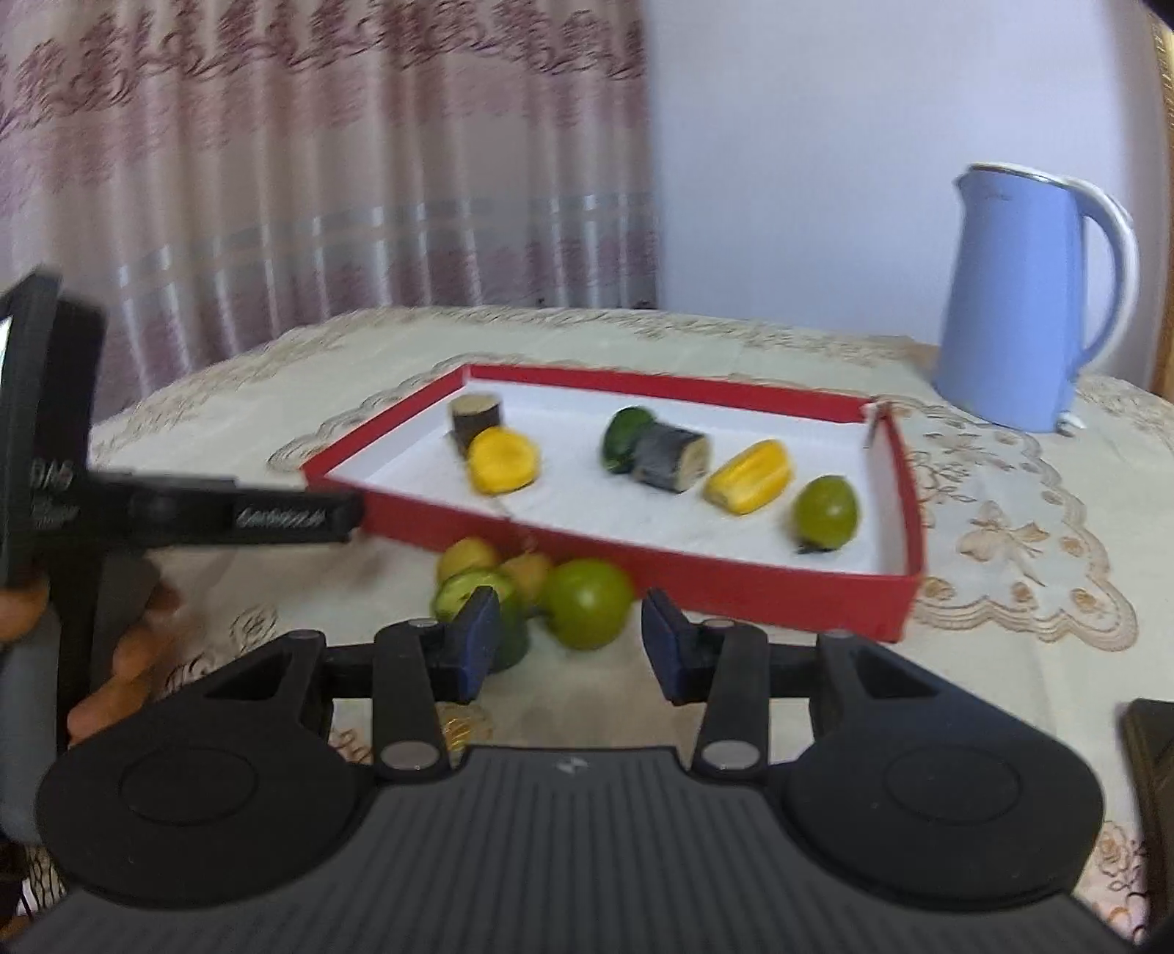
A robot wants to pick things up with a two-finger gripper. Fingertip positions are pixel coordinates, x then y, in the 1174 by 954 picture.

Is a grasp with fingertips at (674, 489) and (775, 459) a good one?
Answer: No

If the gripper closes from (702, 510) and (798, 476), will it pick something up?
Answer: Yes

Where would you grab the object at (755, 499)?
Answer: [[697, 509], [800, 476]]

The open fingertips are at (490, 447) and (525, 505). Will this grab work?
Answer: No

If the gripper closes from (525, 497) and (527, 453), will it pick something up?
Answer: Yes

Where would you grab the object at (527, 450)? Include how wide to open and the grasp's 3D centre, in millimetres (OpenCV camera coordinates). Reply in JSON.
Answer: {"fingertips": [[453, 482], [555, 470]], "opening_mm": 61, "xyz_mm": [-39, 7, 322]}

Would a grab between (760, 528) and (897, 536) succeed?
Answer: No

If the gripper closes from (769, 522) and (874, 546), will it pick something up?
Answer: Yes

